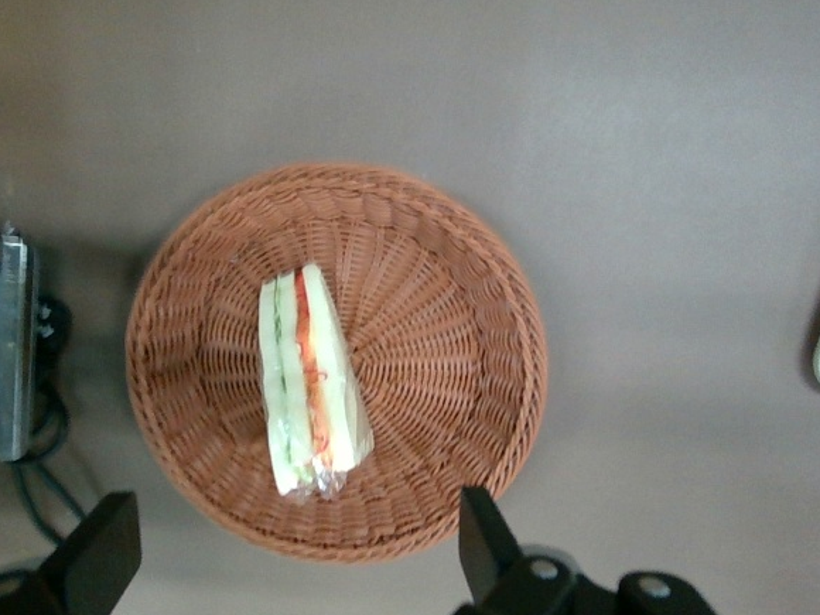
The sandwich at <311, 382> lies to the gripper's left.
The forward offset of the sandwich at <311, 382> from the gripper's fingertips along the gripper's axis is 7.1 inches.
